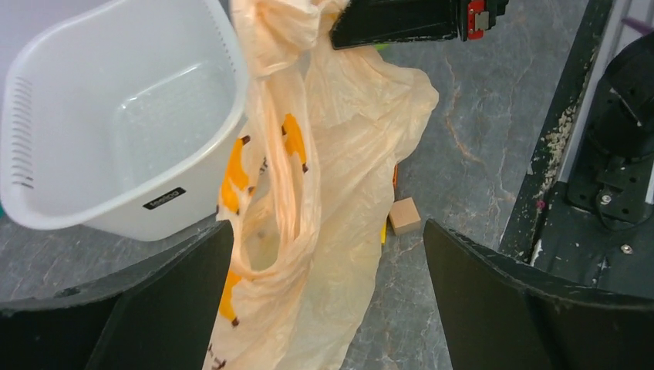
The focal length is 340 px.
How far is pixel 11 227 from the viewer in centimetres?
51.3

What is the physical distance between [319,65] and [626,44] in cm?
48.1

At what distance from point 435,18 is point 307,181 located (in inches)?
4.75

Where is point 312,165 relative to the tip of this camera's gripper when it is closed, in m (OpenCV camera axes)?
(-0.009, -0.030, 0.040)

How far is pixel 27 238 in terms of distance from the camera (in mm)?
498

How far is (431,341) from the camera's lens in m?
0.34

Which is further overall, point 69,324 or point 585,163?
point 585,163

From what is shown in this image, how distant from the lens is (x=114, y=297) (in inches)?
2.71

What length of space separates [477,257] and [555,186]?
1.173ft

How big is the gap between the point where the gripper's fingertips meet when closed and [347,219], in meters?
0.12

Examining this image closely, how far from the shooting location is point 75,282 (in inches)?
17.70

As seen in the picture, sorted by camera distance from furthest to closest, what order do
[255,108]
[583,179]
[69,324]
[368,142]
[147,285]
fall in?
1. [583,179]
2. [368,142]
3. [255,108]
4. [147,285]
5. [69,324]

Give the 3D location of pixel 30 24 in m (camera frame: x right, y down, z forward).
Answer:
(-0.452, -0.243, 0.497)

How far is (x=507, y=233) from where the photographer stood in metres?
0.38

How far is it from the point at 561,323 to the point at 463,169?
1.235 feet

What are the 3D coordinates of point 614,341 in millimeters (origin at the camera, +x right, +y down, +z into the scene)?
(43, 24, 51)

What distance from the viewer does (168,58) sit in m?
0.55

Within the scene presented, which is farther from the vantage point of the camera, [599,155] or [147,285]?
[599,155]

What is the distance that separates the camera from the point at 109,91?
54.1cm

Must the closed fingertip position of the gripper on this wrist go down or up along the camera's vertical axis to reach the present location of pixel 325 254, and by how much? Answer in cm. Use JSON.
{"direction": "down", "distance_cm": 3.8}

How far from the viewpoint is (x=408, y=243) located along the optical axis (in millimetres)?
388

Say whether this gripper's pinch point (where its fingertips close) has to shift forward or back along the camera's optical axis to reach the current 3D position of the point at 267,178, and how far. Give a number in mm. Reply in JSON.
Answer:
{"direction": "forward", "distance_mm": 67}

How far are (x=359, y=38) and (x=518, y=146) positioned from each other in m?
0.30

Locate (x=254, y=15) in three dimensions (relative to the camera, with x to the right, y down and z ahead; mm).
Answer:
(-29, -65, 126)

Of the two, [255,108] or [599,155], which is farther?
[599,155]

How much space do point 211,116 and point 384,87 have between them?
0.37 metres

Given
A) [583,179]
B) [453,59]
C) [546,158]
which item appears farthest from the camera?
[453,59]
